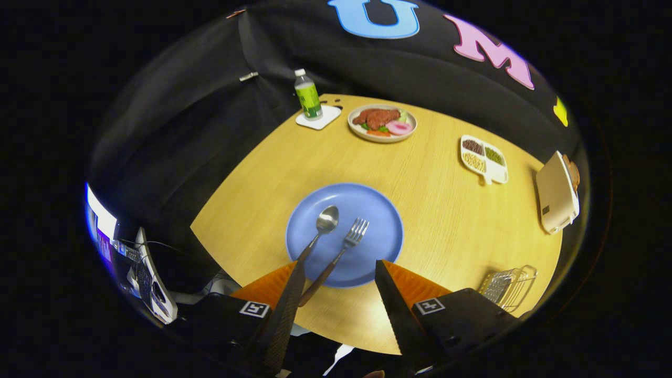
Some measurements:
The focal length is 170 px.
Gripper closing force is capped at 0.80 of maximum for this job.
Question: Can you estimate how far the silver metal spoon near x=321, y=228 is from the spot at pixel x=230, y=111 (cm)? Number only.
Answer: 80.8

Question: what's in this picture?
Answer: A wrist or gripper camera view of a wooden table with a blue plate holding a spoon and fork, a plate of food, a bottle and a few other items, with dark cloth behind.

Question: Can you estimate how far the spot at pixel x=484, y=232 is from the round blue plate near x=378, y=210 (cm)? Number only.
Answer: 24.1

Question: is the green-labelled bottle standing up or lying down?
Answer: standing upright

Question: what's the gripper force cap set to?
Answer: 0.80 of maximum

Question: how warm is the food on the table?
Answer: Can't tell its temperature from a photo.

